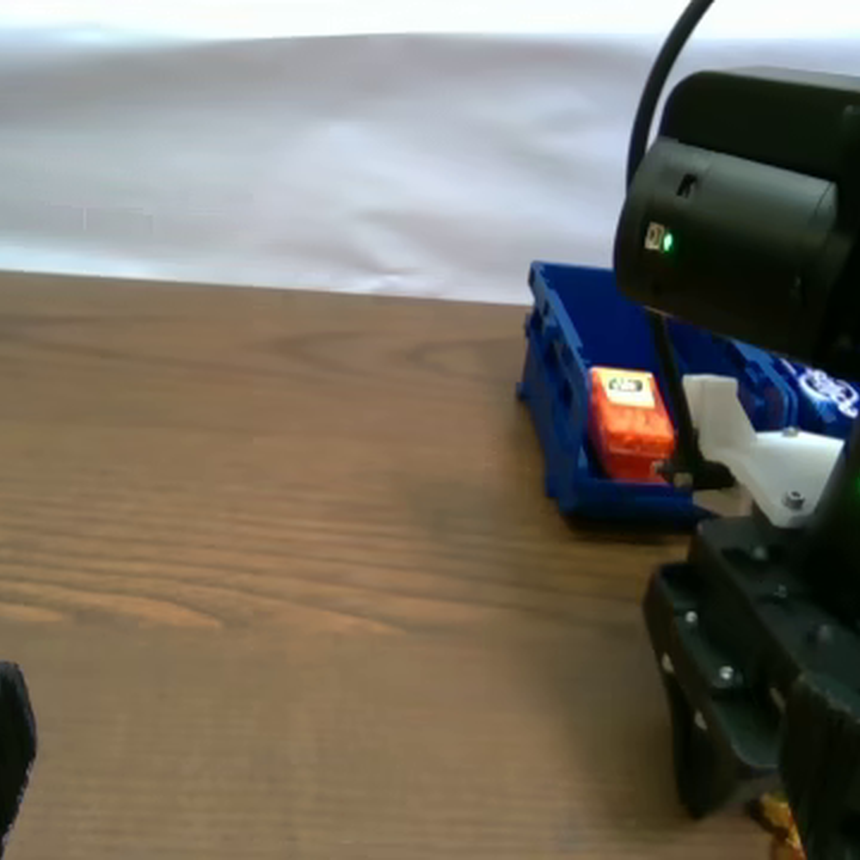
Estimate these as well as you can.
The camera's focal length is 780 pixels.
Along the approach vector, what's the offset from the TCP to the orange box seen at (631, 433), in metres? About 0.286m.
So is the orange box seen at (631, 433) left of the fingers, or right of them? Right.
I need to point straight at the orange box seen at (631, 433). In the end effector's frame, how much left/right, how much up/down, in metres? Right: 0.104m / down: 0.101m.
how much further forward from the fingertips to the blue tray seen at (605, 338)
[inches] About 16.1in.
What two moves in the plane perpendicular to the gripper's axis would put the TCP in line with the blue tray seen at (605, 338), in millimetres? Right: 112mm / down: 94mm.
